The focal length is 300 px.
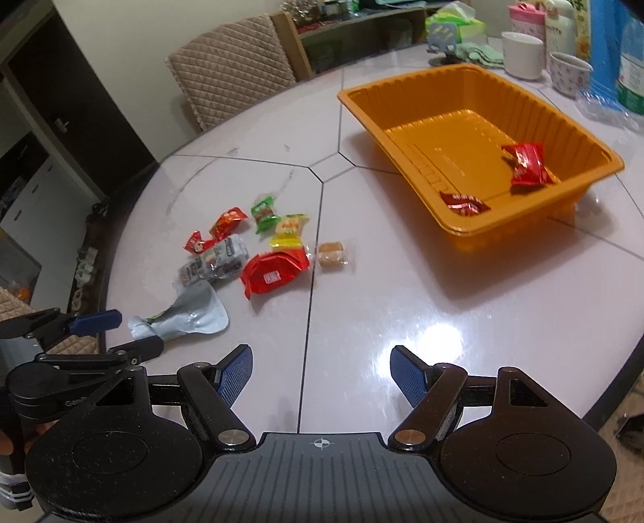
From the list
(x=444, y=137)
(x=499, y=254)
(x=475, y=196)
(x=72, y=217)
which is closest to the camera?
(x=499, y=254)

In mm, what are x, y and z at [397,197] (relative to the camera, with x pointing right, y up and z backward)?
(77, 82, -293)

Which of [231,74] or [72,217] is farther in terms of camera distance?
[72,217]

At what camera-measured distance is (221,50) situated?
856mm

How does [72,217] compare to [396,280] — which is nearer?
[396,280]

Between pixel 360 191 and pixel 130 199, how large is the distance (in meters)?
2.720

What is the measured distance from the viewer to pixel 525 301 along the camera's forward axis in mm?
196

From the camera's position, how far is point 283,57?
953mm

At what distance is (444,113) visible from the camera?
0.350 m

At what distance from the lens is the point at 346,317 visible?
0.780 feet

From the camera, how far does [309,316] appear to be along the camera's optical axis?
0.249 metres

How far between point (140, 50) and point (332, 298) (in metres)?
1.413

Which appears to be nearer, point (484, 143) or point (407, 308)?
point (407, 308)

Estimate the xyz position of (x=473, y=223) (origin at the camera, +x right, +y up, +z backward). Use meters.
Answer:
(0.095, 0.034, -0.168)

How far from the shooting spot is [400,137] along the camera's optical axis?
1.128ft

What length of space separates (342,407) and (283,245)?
16.3 centimetres

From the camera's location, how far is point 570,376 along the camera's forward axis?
0.153 metres

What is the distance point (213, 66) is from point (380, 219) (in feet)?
3.534

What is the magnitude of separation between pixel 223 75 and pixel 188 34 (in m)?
0.340

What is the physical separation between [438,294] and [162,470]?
0.722 feet

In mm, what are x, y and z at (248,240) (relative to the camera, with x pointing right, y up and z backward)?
(-80, 41, -322)

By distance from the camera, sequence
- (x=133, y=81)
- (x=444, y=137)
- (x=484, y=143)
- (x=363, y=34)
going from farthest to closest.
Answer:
(x=363, y=34) > (x=133, y=81) > (x=444, y=137) > (x=484, y=143)

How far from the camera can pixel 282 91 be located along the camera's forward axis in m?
0.579
